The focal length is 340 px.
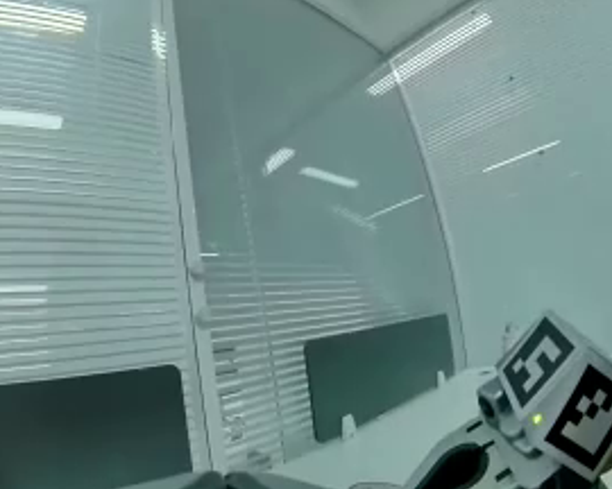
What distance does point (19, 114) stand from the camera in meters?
0.473

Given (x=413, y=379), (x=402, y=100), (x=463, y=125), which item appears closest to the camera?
(x=413, y=379)

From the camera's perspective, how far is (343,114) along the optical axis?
124.8cm

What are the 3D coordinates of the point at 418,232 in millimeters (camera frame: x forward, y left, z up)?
(1375, -442, 54)

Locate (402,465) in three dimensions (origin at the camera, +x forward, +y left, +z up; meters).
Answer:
(0.574, -0.201, -0.406)

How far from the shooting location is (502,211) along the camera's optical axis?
4.688 feet

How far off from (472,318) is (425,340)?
46.5 cm

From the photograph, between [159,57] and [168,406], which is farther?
[159,57]

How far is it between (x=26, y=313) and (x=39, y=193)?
0.209 meters

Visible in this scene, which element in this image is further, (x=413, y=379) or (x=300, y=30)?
(x=300, y=30)

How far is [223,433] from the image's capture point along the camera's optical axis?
0.554 m

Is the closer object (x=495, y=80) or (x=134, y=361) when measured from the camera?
(x=134, y=361)

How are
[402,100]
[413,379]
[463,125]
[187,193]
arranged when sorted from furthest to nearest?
[402,100] > [463,125] > [413,379] > [187,193]

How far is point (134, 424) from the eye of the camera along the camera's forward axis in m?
0.428

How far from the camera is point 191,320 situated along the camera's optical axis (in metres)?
0.590

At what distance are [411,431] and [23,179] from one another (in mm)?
967

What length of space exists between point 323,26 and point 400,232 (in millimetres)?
958

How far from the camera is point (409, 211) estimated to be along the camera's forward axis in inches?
53.83

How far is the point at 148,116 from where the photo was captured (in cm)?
66.9

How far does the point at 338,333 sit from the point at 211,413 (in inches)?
16.06

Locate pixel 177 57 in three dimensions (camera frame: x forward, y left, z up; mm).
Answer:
(767, 292, 473)

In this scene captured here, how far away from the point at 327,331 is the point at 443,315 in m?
0.653

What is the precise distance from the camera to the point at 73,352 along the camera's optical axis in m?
0.432
